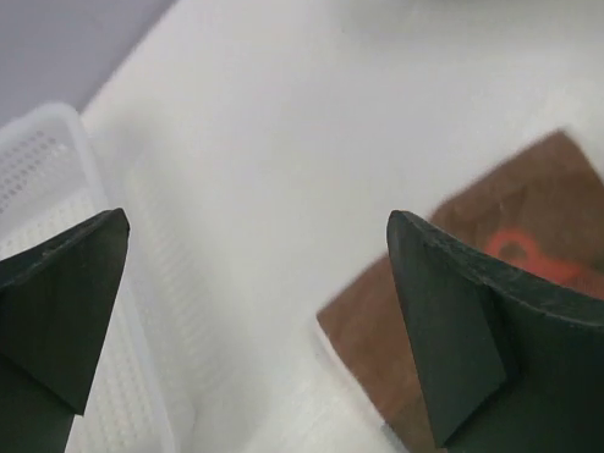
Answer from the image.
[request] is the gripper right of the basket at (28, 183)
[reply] Yes
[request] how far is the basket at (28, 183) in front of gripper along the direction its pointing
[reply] The basket at (28, 183) lies ahead of the gripper tips, along the gripper axis, by 0.226 m.
